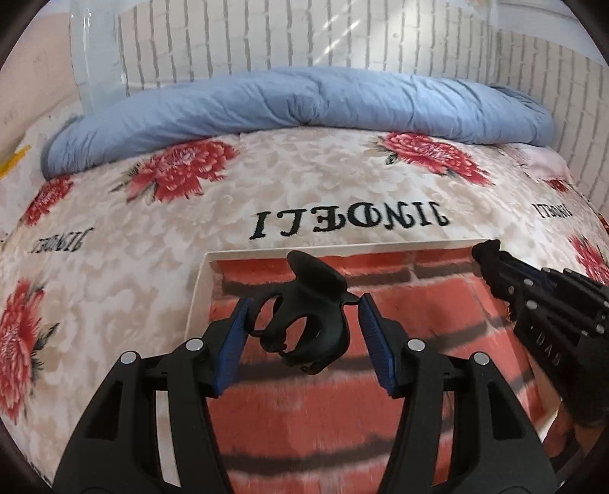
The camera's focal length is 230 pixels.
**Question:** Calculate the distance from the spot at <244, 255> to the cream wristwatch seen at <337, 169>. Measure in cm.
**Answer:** The camera can't see the cream wristwatch from here.

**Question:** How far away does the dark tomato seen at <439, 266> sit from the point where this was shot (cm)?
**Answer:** I don't see a dark tomato.

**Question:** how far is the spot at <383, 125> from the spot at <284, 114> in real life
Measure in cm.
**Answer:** About 25.7 cm.

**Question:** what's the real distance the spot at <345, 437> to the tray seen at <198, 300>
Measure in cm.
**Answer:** Best guess: 16.1 cm.

